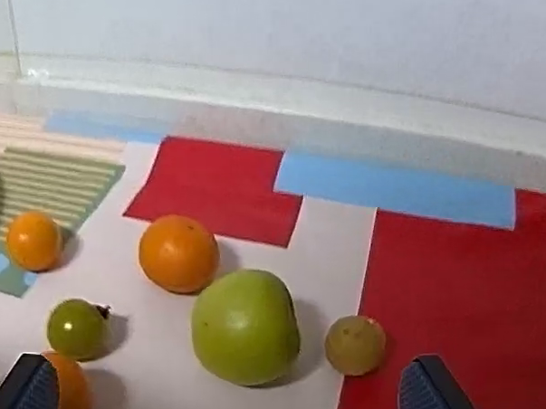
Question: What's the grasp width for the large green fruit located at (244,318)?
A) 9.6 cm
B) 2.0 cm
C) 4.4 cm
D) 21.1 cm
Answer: C

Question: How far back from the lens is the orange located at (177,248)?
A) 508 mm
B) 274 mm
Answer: B

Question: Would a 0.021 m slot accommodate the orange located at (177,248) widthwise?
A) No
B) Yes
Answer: A

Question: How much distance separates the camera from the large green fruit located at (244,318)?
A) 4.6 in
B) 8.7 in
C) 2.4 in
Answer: B

